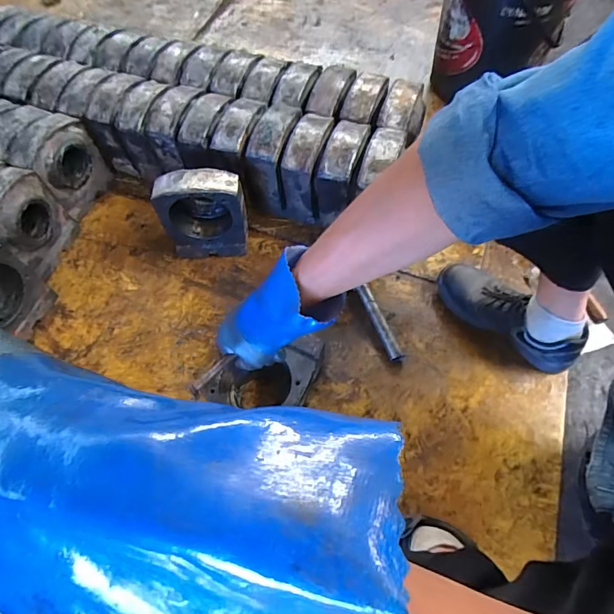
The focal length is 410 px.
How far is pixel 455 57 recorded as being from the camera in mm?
1019

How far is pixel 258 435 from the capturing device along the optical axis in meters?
0.100

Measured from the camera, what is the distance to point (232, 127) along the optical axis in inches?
32.41

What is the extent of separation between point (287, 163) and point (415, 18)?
96.3cm

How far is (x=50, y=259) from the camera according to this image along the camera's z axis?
0.890 meters

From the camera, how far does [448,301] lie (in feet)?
2.641

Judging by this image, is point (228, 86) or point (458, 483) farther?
point (228, 86)

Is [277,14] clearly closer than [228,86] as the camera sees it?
No

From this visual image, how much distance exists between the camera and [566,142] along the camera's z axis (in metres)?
0.244

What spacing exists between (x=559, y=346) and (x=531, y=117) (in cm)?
54.7

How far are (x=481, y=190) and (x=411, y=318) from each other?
0.545 meters

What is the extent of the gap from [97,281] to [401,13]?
1304 millimetres

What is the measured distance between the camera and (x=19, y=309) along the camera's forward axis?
0.802m

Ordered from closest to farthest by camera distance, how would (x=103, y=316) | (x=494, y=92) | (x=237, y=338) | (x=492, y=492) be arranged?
(x=494, y=92), (x=237, y=338), (x=492, y=492), (x=103, y=316)

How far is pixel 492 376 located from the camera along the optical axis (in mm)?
746

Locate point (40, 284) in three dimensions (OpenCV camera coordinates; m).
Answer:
(-0.530, -0.045, 0.814)

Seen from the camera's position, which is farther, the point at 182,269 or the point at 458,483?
the point at 182,269

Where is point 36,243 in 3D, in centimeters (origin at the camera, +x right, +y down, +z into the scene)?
(-54.4, -12.7, 82.3)

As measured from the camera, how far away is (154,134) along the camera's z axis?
0.850 metres

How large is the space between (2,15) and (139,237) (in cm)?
74.2

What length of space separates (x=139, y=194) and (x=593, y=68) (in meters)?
0.972

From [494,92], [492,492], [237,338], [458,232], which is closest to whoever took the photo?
[494,92]

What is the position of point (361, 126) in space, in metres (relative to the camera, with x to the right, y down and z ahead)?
(0.108, -0.360, 0.817)
